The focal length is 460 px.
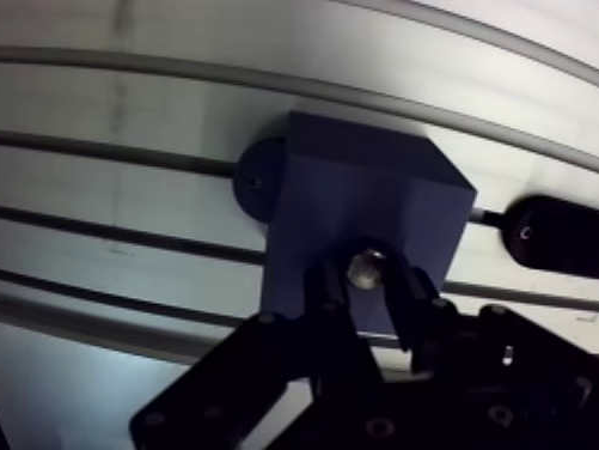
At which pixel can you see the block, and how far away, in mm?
[365, 198], 170 mm

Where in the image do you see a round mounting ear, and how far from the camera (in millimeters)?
(256, 180), 229 millimeters

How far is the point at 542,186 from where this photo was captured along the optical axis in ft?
0.80

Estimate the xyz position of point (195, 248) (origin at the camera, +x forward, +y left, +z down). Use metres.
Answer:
(0.263, 0.060, 0.014)

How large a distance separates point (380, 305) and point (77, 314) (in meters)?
0.21

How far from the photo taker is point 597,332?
0.30 meters

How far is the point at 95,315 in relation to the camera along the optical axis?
0.927ft

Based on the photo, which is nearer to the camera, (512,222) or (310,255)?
(310,255)

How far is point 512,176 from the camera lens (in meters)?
0.24

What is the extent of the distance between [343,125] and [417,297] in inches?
4.04

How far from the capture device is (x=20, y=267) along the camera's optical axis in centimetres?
26.3

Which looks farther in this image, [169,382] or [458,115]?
[169,382]

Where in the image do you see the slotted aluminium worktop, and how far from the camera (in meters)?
[114, 131], 0.225 meters

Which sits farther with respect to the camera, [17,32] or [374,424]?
[17,32]

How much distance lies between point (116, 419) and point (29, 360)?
8.1 centimetres

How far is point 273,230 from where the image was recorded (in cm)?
17.7

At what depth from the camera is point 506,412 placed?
0.08 meters

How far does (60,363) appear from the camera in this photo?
286 millimetres

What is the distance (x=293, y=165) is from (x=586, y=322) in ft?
0.89

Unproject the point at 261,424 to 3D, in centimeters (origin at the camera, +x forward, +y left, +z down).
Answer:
(31.5, 2.7, 14.7)
